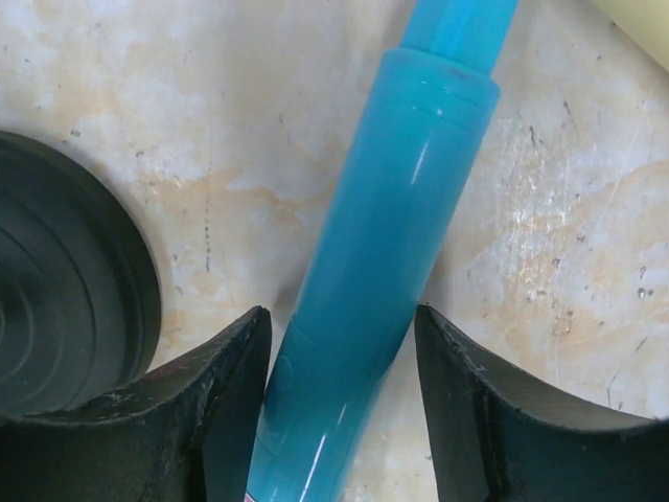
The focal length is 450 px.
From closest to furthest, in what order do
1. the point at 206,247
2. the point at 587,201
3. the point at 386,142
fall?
the point at 386,142
the point at 587,201
the point at 206,247

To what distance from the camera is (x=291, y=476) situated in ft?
0.423

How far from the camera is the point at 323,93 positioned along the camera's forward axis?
13.6 centimetres

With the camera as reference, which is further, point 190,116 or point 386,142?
point 190,116

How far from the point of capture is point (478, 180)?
0.136 metres

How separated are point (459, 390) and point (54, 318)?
130 mm

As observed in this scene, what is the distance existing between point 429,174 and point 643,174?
0.231 feet

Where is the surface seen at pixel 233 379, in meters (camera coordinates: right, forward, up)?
(-0.022, 0.100, -0.028)

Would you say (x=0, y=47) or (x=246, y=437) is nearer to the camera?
(x=246, y=437)

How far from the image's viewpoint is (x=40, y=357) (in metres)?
0.154

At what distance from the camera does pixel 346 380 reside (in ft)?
0.404

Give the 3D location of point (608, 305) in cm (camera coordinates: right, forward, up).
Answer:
(8.8, 14.0, -1.8)

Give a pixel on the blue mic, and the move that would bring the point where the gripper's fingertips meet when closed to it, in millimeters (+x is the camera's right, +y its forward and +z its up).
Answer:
(393, 209), offset (12, -37, 32)

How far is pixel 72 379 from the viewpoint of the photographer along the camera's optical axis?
15.6cm

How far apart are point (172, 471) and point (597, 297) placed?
131 millimetres

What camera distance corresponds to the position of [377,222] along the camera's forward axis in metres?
0.113

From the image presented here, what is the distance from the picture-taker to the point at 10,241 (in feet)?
0.469

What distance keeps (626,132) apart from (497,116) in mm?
37
